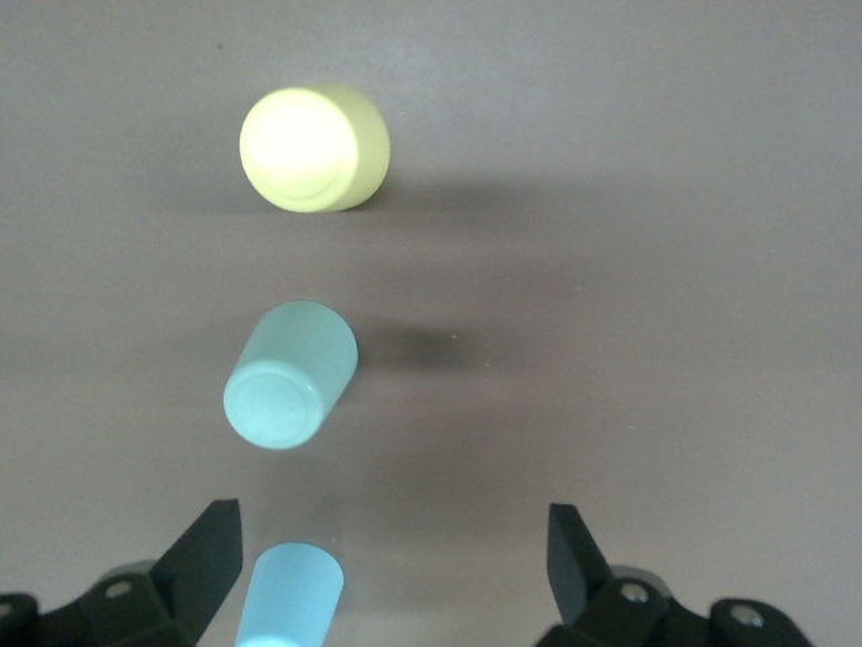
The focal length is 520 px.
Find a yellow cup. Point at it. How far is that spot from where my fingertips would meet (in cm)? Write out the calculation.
Where the fingertips would meet: at (400, 515), depth ≈ 16.4 cm
Yellow cup: at (313, 142), depth ≈ 24.2 cm
Forward = object depth - fingertip depth = 24.2 - 16.4 = 7.8 cm
Right of the fingertips ≈ -4.6 cm
Down from the fingertips ≈ -14.5 cm
Straight-line distance = √(forward² + right² + down²) = √(7.8² + (-4.6)² + (-14.5)²) = 17.1 cm
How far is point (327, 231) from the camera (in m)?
0.340
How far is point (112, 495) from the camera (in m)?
0.408
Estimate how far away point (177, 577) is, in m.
0.113
